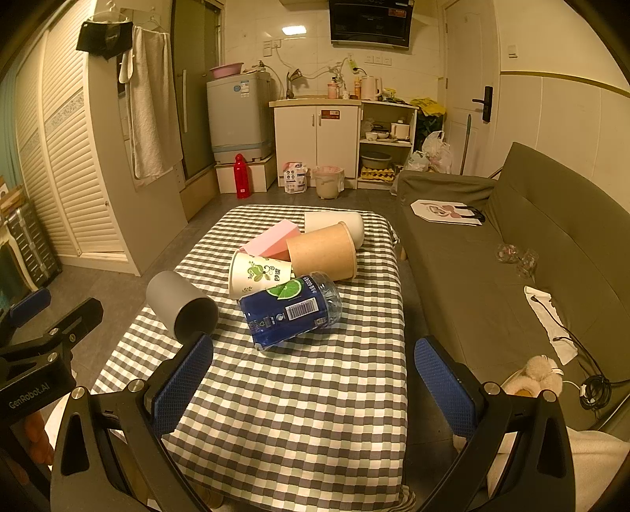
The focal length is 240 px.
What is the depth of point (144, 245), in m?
1.173
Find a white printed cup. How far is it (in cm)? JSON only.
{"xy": [252, 274], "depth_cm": 30.7}
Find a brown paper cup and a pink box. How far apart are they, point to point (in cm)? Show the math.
Brown paper cup: pixel (327, 249), depth ~ 32.7 cm
Pink box: pixel (270, 244), depth ~ 37.7 cm
Difference across the image ~ 8.7 cm
Depth difference = 37.7 - 32.7 = 5.0 cm
Total distance = sqrt(difference across the image**2 + depth difference**2) = sqrt(8.7**2 + 5.0**2) = 10.0 cm
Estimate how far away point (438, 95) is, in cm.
168.1
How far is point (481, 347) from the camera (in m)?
0.476
